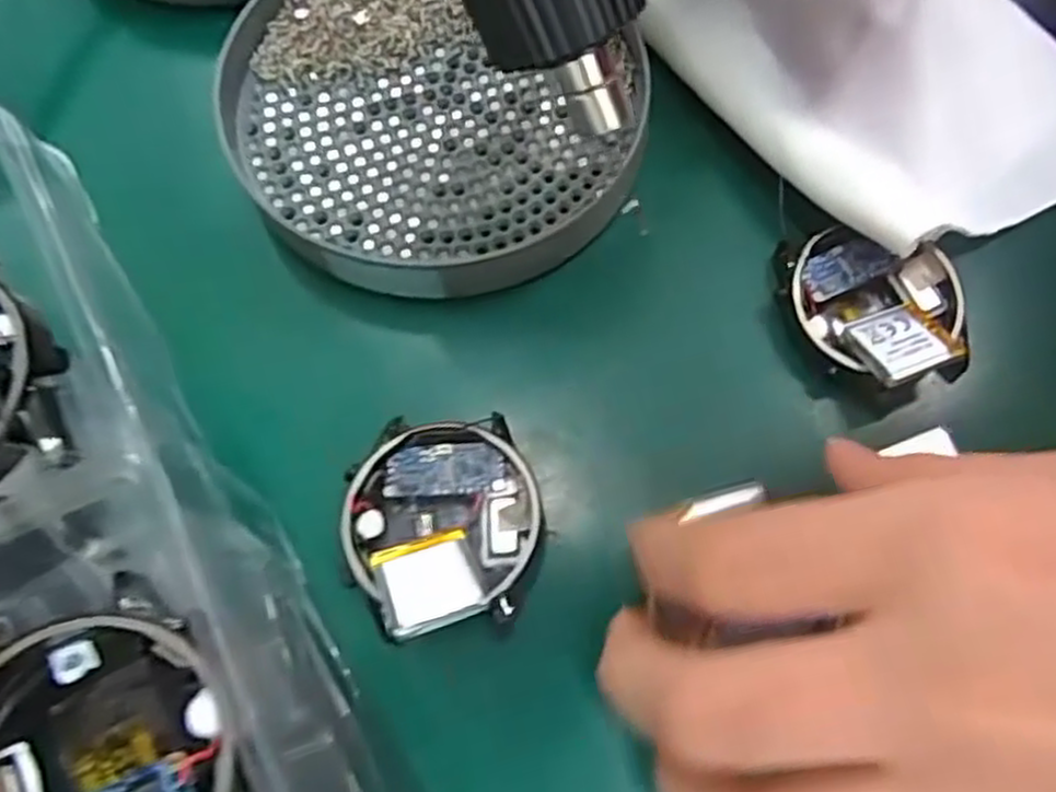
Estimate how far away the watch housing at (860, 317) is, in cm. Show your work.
Opposite edges: (779, 293), (963, 293)
Real size ≈ 4.8 cm
Size in the image = 963 - 779 = 184 px
Focal length ≈ 800 px
Distance = focal length * real size / size in the image = 800 * 4.8 / 184 = 20.9 cm
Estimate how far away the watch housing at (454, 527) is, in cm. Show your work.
Opposite edges: (399, 417), (399, 642)
Real size ≈ 5.2 cm
Size in the image = 642 - 417 = 225 px
Distance = focal length * real size / size in the image = 800 * 5.2 / 225 = 18.5 cm
